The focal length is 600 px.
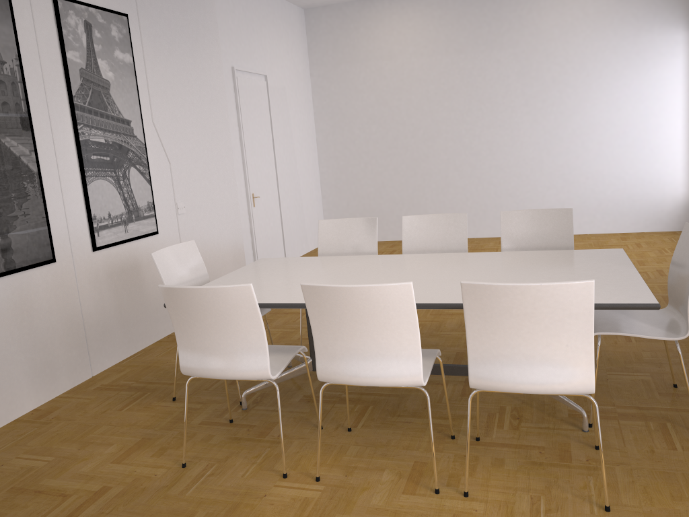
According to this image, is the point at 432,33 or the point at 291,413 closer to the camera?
the point at 291,413

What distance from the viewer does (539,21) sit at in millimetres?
7843

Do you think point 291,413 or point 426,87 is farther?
point 426,87

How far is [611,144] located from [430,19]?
9.72ft

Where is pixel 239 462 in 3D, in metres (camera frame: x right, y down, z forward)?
(-0.51, 1.06, 2.92)

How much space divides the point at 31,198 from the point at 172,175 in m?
1.59

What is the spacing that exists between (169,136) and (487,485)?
3995mm

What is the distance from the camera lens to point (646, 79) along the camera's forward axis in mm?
7583

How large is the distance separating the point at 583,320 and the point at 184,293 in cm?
166

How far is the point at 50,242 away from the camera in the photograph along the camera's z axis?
3956 millimetres

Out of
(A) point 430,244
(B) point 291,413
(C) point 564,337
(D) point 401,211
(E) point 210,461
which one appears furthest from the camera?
(D) point 401,211

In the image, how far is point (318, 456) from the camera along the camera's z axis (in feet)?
8.81

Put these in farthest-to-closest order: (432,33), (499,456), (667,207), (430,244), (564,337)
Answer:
(432,33) → (667,207) → (430,244) → (499,456) → (564,337)

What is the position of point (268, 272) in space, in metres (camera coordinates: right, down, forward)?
(-0.48, 0.17, 3.81)

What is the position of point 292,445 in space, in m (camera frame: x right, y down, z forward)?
(-0.26, 1.01, 3.03)

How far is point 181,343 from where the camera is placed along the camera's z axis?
9.24 feet

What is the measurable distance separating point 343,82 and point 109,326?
219 inches

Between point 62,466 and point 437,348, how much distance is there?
8.05ft

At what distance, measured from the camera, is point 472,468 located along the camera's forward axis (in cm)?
268

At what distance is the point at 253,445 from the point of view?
121 inches

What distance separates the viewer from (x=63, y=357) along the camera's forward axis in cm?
404

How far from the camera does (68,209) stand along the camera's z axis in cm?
413

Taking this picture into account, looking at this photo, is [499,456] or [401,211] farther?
[401,211]
